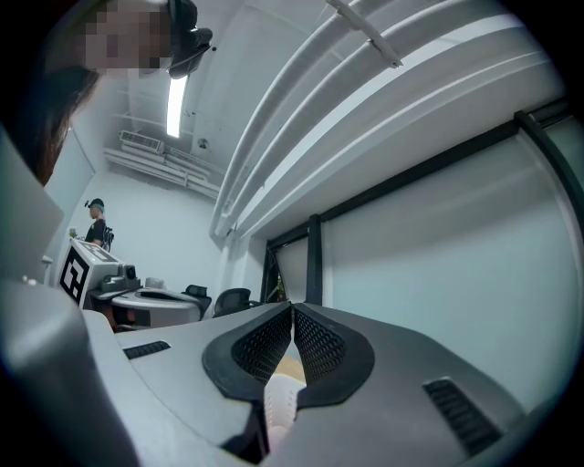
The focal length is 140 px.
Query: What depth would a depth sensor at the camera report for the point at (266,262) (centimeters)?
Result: 183cm
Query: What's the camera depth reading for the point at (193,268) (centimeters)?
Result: 209cm
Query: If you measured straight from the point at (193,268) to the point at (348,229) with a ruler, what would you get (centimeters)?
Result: 250cm
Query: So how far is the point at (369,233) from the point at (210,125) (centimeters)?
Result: 257cm
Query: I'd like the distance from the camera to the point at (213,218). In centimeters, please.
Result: 182cm
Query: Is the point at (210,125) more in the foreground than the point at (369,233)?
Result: no
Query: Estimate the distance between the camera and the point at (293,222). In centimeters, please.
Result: 139cm
